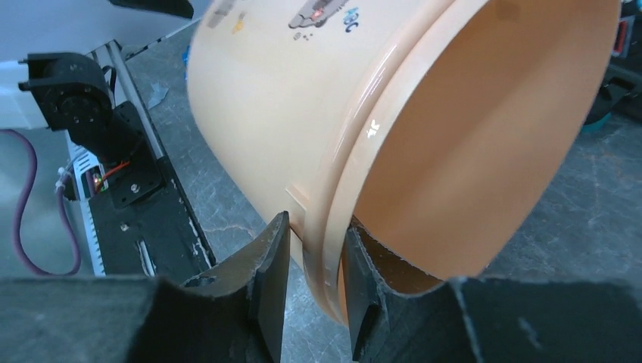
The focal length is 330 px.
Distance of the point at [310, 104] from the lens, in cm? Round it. 13
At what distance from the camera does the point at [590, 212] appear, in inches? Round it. 12
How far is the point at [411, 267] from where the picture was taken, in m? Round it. 0.08
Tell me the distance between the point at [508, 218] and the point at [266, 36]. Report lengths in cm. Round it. 21
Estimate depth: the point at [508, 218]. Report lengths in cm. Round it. 24
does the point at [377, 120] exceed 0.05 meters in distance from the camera Yes.
